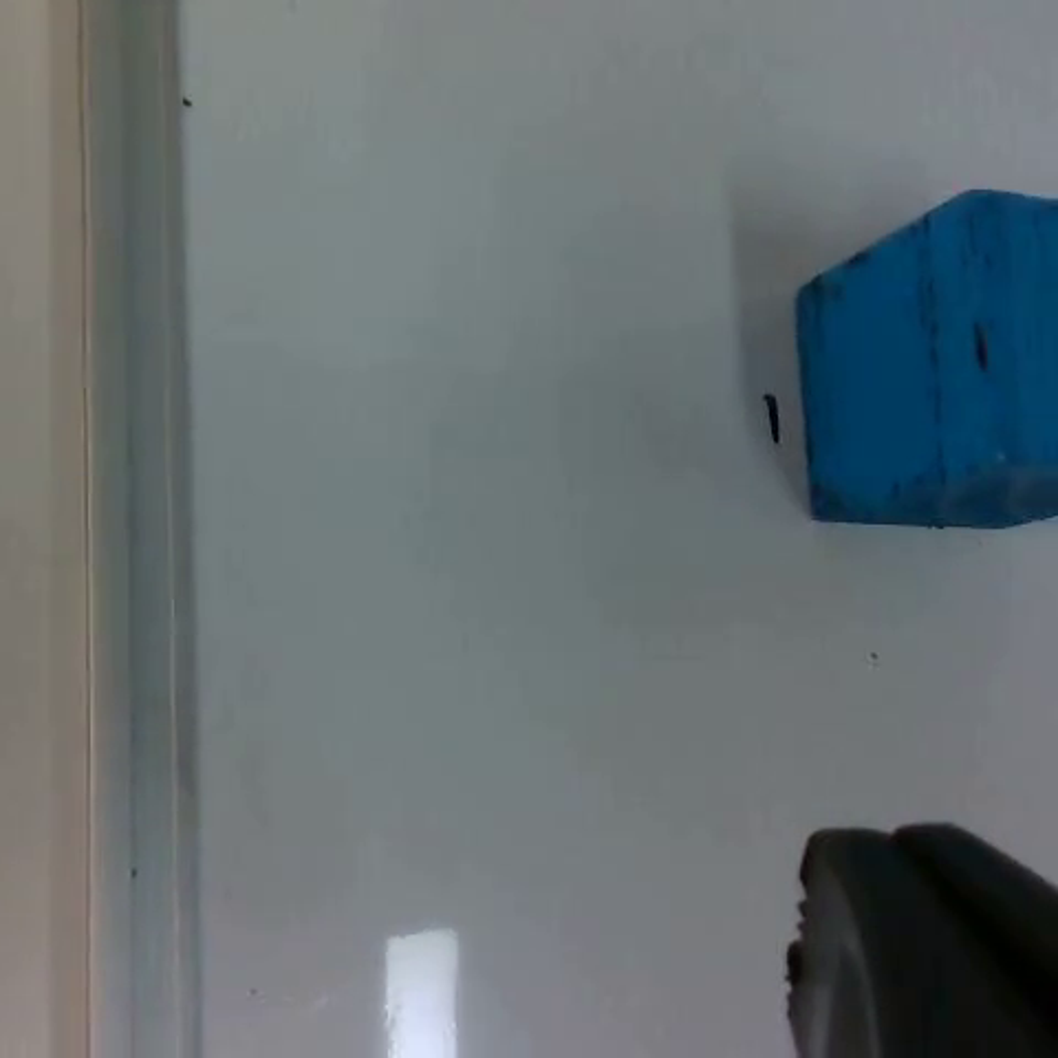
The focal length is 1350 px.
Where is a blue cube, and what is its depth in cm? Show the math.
Location: (929, 336)
Edge pixels: (926, 214), (926, 525)
Size in the image = 525 − 214 = 311 px
Real size ≈ 5.9 cm
Depth = focal length × real size ÷ size in the image = 1350 × 5.9 ÷ 311 = 25.6 cm
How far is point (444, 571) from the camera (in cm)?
25.1
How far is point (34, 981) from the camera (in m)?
0.216
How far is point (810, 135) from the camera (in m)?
0.297
